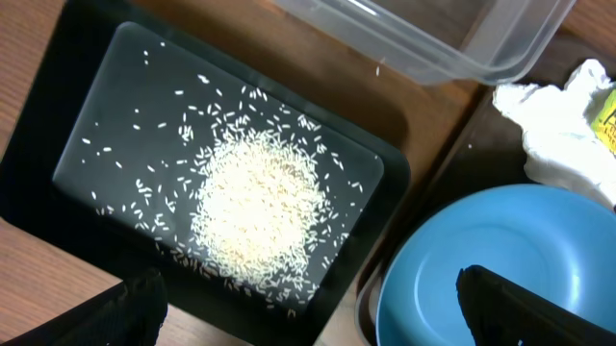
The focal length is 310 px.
- How far sideways must you move the gripper to be aligned with the blue bowl seen at (529, 231)?
- That's 18.4 cm to the right.
- how far ahead of the gripper tips is the blue bowl seen at (529, 231) along its axis
- That'd be 14.1 cm.
